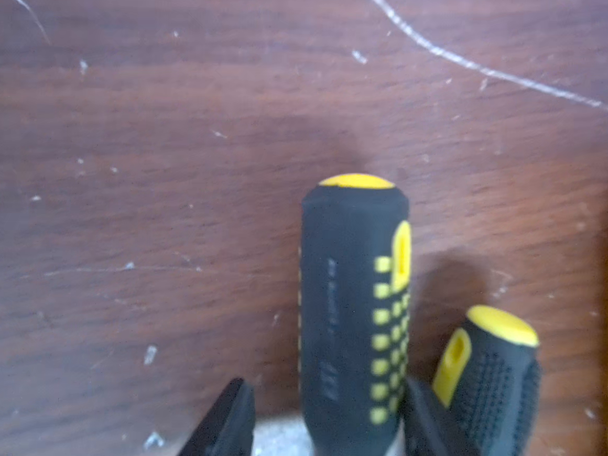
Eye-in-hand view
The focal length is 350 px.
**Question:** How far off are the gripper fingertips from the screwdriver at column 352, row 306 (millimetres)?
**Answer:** 30mm

